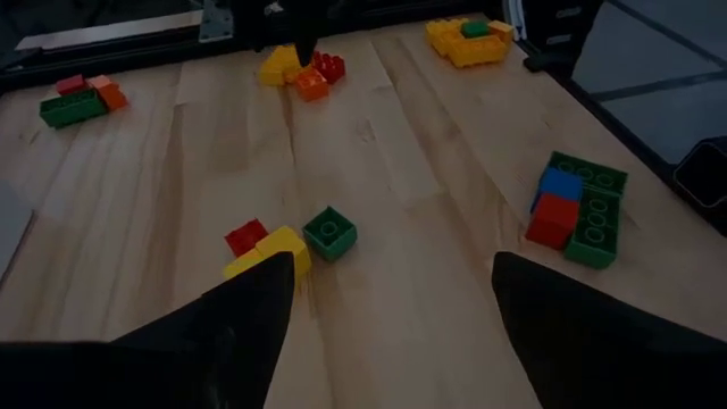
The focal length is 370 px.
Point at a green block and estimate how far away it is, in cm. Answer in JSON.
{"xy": [329, 231], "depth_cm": 30.6}
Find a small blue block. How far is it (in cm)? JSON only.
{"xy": [561, 183], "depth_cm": 30.7}
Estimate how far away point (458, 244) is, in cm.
31.0
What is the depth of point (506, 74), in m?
0.475
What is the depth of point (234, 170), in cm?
38.6
